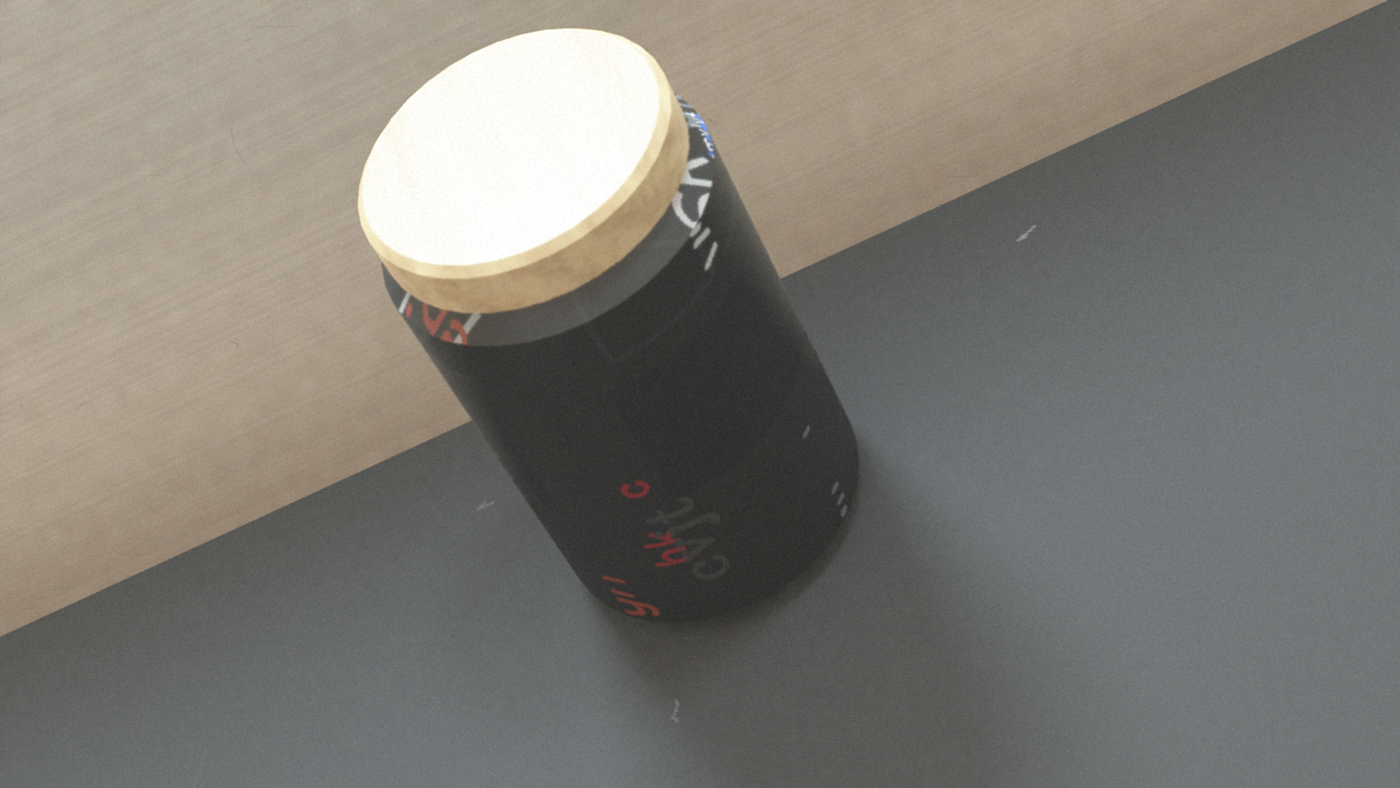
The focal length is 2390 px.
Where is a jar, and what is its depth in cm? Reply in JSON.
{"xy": [612, 322], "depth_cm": 49.1}
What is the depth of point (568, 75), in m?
0.51
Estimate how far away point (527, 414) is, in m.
0.51
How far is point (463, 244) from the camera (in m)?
0.49
